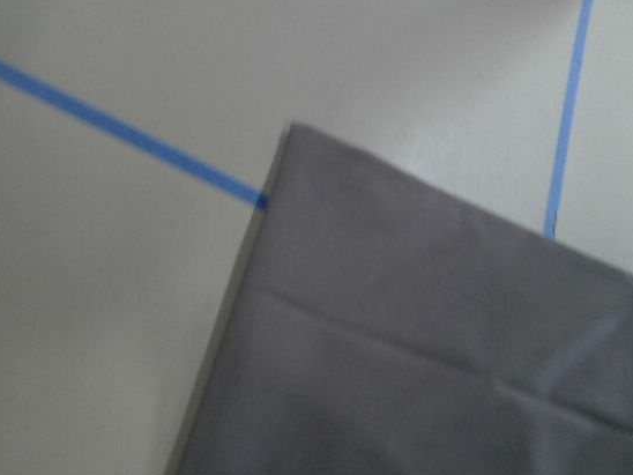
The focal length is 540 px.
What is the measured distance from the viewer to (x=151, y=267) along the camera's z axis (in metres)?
0.277

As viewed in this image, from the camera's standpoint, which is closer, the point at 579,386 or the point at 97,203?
the point at 97,203

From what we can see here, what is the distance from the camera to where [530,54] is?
1.406 feet

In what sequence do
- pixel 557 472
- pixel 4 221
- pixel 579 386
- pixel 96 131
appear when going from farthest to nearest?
pixel 579 386
pixel 557 472
pixel 96 131
pixel 4 221

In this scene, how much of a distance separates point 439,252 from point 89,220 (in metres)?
0.207

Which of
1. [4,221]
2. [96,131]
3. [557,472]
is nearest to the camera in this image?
[4,221]

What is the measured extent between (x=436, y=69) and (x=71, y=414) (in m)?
0.316

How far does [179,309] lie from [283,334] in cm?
5.7

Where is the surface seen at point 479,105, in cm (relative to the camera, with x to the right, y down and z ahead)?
(11.8, -9.5, 39.2)

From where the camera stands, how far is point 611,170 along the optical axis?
42.3cm

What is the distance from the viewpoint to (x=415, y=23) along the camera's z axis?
393 millimetres

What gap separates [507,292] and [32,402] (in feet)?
0.916

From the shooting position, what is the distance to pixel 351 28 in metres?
0.370

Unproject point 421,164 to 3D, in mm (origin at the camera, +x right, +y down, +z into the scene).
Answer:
(69, -48, 358)

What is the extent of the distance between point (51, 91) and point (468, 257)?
264mm

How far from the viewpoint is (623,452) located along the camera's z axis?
34.7cm

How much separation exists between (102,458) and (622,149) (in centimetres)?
42.9

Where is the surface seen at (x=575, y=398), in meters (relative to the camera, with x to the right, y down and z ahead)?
(0.167, 0.103, 0.347)

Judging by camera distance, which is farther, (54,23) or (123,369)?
(54,23)

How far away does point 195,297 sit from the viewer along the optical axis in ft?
0.921

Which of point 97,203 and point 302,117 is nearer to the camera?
point 97,203

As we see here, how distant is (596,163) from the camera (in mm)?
419

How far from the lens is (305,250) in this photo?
309 mm
